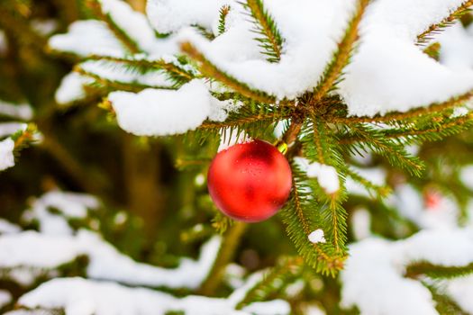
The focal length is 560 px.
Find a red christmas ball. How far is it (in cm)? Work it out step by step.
Position in the image: (250, 181)
Edges: (209, 189), (290, 173)
Size in pixels = sqrt((290 - 209)^2 + (189 - 173)^2) = 83 px
Physical size: about 6.0 cm
Depth = focal length * physical size / size in pixels = 560 * 6.0 / 83 = 40.5 cm
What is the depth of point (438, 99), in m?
0.36
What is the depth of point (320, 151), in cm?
38.9
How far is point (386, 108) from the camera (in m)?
0.38
